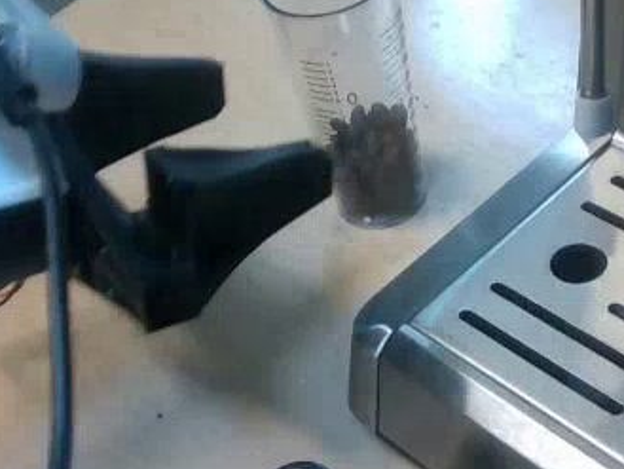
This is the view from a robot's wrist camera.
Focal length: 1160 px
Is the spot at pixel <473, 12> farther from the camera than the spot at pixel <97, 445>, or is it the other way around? the spot at pixel <473, 12>
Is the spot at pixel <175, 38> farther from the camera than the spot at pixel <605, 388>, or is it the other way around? the spot at pixel <175, 38>
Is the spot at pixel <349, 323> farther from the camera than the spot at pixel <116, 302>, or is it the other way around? the spot at pixel <349, 323>
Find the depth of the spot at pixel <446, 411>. roughly 14.5 in
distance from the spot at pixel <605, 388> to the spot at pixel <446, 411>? roughly 2.0 in
